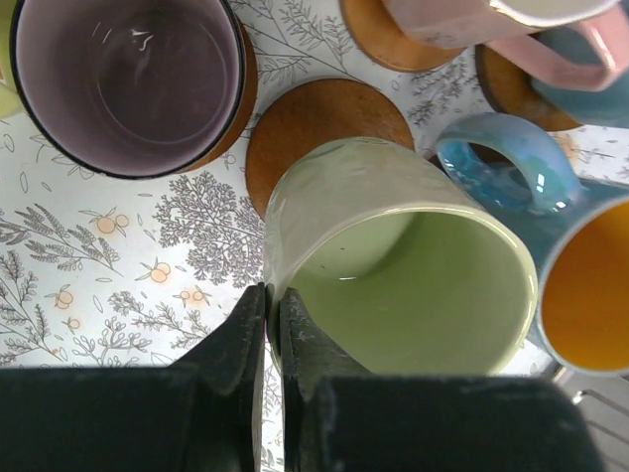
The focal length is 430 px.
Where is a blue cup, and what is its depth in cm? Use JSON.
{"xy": [608, 234], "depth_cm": 22.5}
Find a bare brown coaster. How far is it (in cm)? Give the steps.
Pixel: (512, 96)
Edges: (475, 57), (551, 130)
Size in the image = √((551 − 475)² + (130 − 57)²) = 105 px
True size ≈ 7.1 cm
Distance from the camera = focal length × true size ÷ size in the image = 430 × 7.1 ÷ 105 = 29.1 cm
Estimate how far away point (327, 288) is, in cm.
21.4
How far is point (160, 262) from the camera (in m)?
0.289
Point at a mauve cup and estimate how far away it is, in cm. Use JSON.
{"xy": [129, 67], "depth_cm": 23.9}
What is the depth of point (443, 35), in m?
0.201
